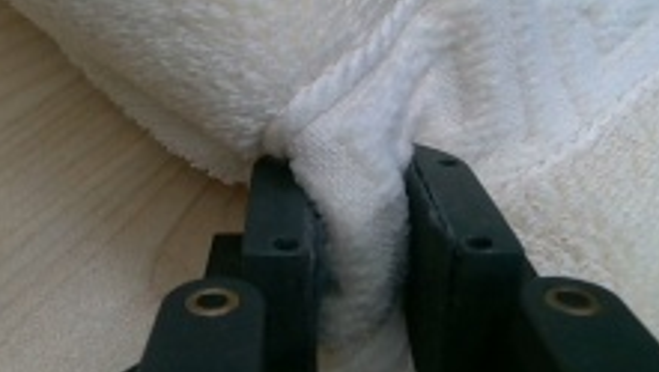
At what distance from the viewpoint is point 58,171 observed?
0.408 feet

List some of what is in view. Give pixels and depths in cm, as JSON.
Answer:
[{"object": "towel", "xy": [556, 1], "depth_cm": 12.5}]

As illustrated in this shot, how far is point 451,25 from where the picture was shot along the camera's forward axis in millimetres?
109

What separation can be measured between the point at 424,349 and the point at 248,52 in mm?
46

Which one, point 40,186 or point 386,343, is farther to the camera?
point 40,186

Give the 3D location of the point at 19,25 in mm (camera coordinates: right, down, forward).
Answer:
(-68, -35, 136)

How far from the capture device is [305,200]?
0.285 feet

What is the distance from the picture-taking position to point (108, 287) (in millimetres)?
118

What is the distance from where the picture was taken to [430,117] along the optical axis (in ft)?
0.340

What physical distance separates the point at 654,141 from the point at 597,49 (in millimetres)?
20

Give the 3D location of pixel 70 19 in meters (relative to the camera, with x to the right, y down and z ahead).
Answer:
(-0.037, -0.024, 0.088)

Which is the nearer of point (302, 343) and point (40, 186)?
point (302, 343)

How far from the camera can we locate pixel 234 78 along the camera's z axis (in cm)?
8.8

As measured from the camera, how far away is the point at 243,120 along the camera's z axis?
0.299ft

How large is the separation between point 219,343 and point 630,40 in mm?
108

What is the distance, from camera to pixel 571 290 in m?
0.073
